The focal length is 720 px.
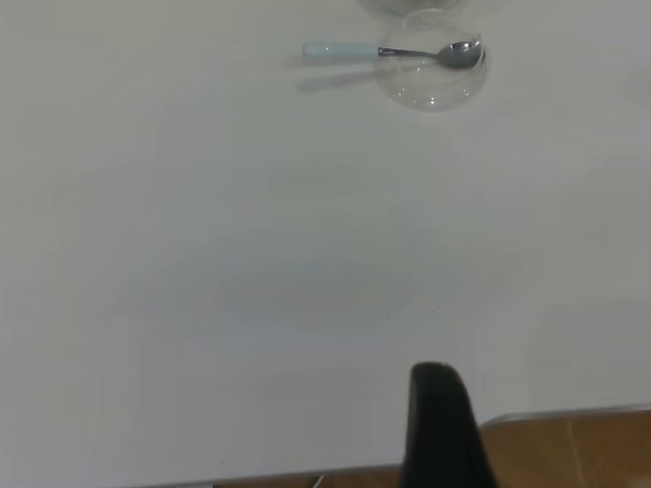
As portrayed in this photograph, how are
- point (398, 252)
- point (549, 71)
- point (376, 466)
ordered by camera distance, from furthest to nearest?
point (549, 71) → point (398, 252) → point (376, 466)

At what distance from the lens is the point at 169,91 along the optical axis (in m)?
0.57

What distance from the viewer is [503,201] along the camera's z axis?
20.58 inches

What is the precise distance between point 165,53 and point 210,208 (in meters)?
0.15

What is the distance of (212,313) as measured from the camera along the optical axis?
48.9 centimetres

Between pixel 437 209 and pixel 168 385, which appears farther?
pixel 437 209

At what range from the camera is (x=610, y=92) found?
0.56m

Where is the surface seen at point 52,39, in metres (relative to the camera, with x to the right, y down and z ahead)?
(-0.221, -0.166, 0.589)

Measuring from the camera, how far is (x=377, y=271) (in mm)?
501

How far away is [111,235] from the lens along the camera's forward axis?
51.4cm

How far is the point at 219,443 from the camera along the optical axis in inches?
17.83

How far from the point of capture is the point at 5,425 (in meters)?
0.46

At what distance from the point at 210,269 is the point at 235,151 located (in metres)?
0.10

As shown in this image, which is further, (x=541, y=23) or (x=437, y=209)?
(x=541, y=23)

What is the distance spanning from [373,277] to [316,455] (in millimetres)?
126

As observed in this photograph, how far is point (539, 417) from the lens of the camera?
462 millimetres

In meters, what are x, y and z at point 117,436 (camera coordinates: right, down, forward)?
(-0.131, 0.121, 0.455)

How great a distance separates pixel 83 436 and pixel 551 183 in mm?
363

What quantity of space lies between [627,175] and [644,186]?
1.3 centimetres

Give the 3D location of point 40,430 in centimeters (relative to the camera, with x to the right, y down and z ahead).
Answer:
(-17.9, 11.8, 45.7)

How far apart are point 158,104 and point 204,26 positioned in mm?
82

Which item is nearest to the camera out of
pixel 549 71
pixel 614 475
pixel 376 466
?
pixel 376 466

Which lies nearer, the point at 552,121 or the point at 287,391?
the point at 287,391
